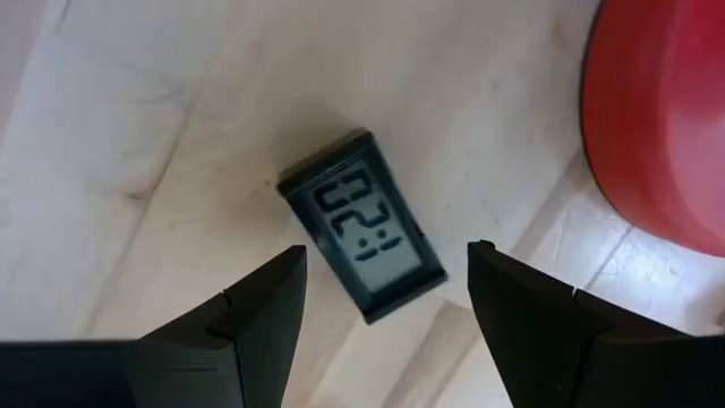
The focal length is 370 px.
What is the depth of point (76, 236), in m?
0.128
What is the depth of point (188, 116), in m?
0.123
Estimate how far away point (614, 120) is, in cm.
12.7
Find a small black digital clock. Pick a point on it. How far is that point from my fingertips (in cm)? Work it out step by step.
Where the fingertips would meet: pixel (397, 265), depth ≈ 10.9 cm
Small black digital clock: pixel (363, 227), depth ≈ 12.9 cm
Forward = object depth - fingertip depth = 12.9 - 10.9 = 2.0 cm
Right of the fingertips ≈ -1.0 cm
Down from the fingertips ≈ -1.0 cm
Total distance = √(forward² + right² + down²) = √(2.0² + (-1.0)² + (-1.0)²) = 2.4 cm
